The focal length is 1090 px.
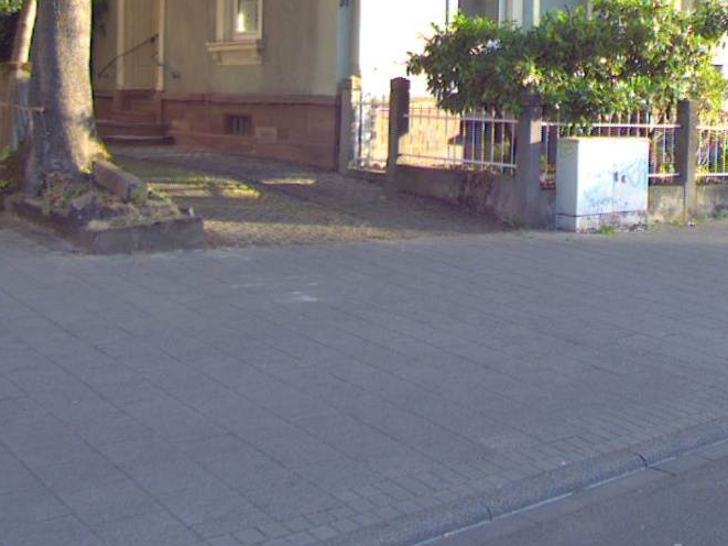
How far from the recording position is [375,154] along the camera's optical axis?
45.9 ft

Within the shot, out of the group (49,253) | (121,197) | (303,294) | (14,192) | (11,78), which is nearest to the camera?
(303,294)

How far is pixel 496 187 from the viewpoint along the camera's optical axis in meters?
11.8

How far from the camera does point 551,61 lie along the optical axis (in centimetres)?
1135

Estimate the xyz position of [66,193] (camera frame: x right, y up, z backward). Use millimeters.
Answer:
(-2566, 677, -9588)

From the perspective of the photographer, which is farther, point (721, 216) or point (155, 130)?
point (155, 130)

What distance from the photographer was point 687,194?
12.8 m

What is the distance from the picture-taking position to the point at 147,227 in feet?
29.6

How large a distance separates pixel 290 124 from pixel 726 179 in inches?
232

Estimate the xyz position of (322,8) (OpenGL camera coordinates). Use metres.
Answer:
(-0.57, 3.38, -14.27)

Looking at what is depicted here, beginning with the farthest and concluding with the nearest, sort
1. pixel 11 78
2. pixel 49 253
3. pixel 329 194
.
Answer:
pixel 329 194 > pixel 11 78 > pixel 49 253

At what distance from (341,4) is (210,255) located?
6.10 metres

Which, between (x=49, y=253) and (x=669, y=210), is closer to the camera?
(x=49, y=253)

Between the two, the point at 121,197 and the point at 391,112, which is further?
the point at 391,112

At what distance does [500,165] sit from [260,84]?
16.6ft

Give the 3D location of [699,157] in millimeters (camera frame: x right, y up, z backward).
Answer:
(4736, 1542, -15148)

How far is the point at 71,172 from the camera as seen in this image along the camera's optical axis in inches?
391

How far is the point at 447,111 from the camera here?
1248cm

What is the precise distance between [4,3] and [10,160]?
2620 mm

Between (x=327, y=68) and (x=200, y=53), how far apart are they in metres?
3.84

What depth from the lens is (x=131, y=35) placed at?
65.2 feet

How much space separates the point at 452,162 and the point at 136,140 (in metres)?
6.97

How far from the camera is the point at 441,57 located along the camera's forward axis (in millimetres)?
12428
